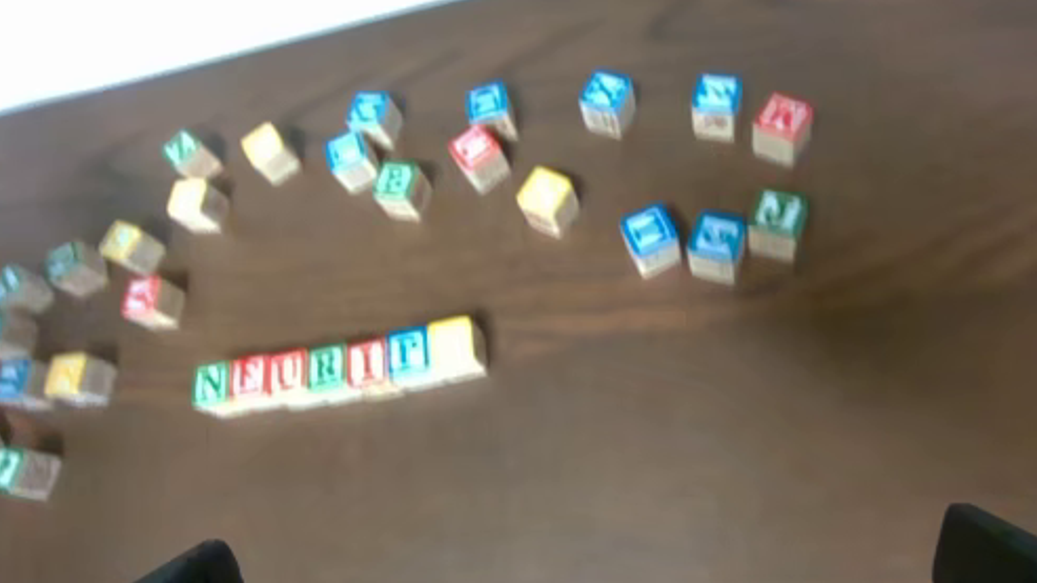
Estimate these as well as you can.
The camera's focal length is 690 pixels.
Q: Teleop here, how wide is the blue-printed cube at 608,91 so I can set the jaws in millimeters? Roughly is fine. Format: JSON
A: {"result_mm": 40}
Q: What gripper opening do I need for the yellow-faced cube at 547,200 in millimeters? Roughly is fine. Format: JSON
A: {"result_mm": 42}
